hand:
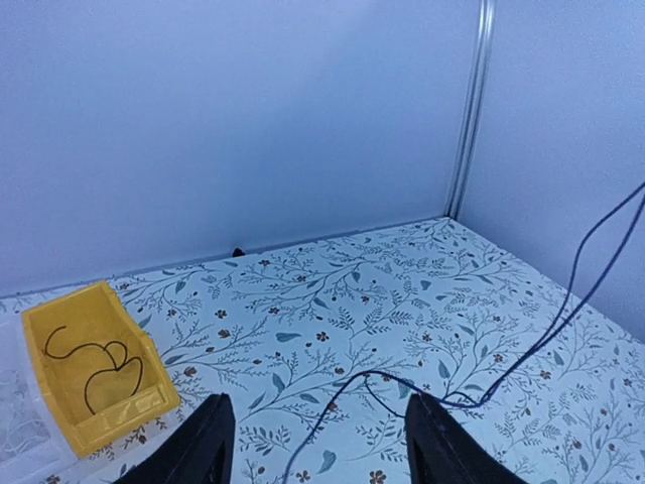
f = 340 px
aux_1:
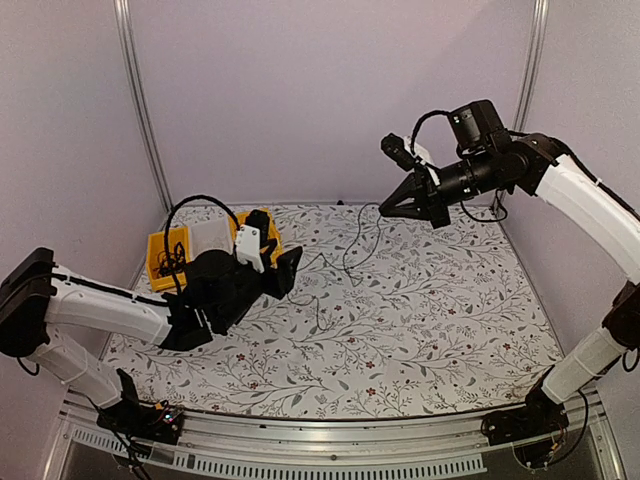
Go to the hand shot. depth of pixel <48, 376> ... 24.4 cm
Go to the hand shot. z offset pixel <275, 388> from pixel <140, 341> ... 6.0 cm
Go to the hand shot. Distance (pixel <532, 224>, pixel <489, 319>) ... 32.8 cm
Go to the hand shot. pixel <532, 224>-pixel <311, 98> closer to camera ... pixel <311, 98>
